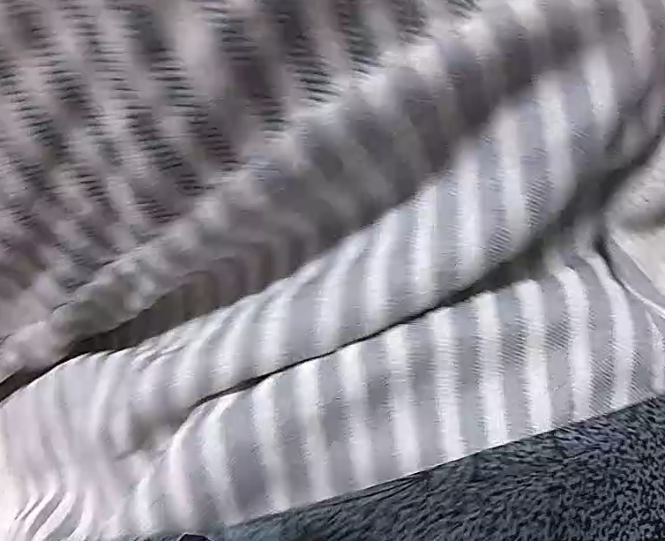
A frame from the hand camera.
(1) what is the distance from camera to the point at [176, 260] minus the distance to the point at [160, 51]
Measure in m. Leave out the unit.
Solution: 0.049
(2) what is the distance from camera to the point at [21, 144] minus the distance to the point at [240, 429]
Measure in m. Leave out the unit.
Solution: -0.032
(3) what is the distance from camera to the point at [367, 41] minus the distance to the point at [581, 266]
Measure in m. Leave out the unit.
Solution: -0.035
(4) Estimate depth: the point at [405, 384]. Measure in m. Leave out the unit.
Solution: 0.185
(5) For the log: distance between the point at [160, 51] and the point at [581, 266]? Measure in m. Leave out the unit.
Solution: 0.167
